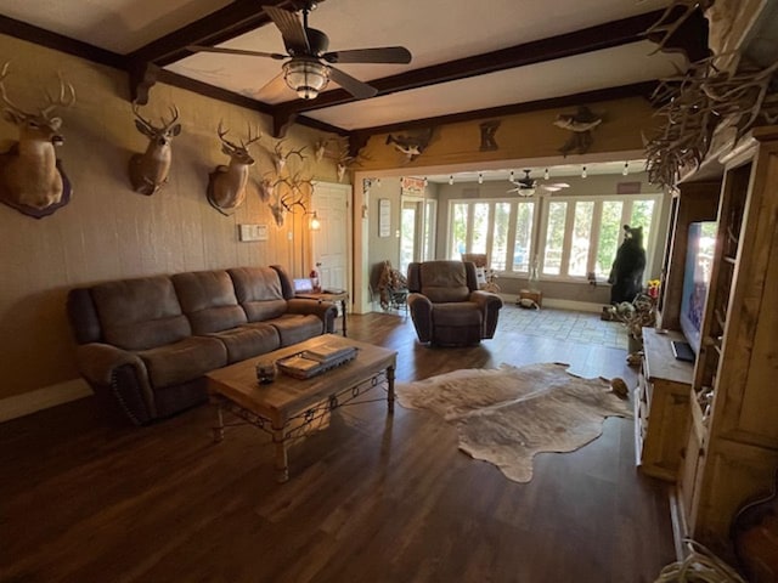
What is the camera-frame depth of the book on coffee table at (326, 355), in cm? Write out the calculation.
Opposite edges: (302, 355), (356, 355)
Real span across the view ≈ 38.4 cm
Apparent span = 356 − 302 = 54 px
Focal length ≈ 370 px
Distance = focal length × real span ÷ apparent span = 370 × 38.4 ÷ 54 = 263.1 cm
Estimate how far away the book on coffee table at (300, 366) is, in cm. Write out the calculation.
Opposite edges: (279, 360), (319, 374)
Real span across the view ≈ 27.7 cm
Apparent span = √((319 − 279)² + (374 − 360)²) = 42 px
Distance = focal length × real span ÷ apparent span = 370 × 27.7 ÷ 42 = 244.0 cm
